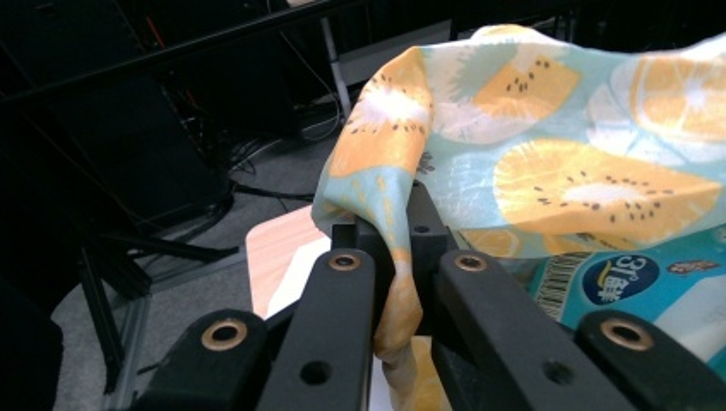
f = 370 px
> Camera-to-pixel x=329, y=107 range in m? Answer in JSON.
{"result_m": 2.093}
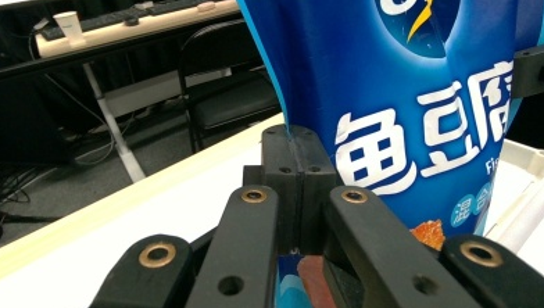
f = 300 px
> Camera-to-pixel x=215, y=197 range in m? Answer in JSON.
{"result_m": 0.490}
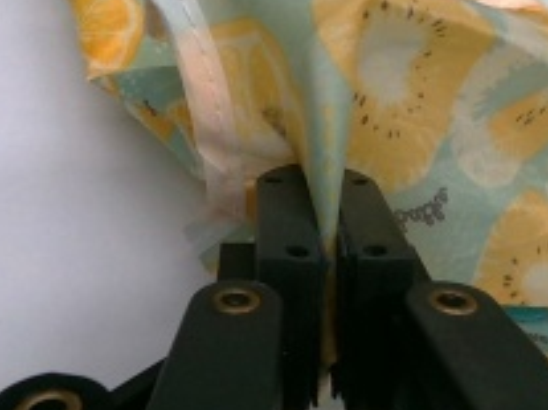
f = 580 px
> Camera-to-pixel x=366, y=226 range in m? Answer in JSON.
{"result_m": 0.092}
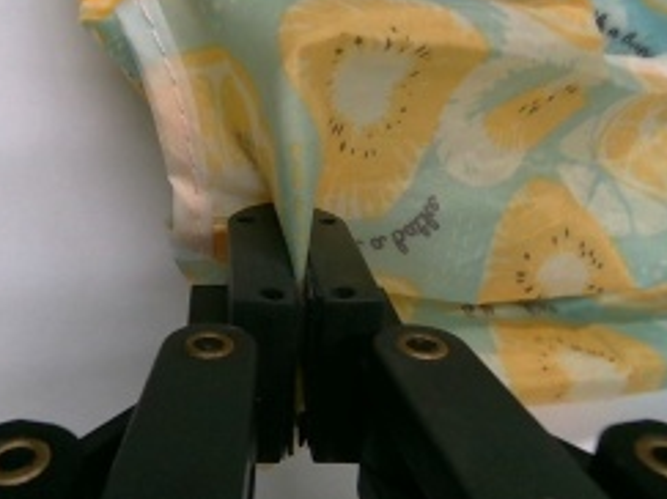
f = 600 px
> Camera-to-pixel x=591, y=376 range in m? Answer in JSON.
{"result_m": 0.148}
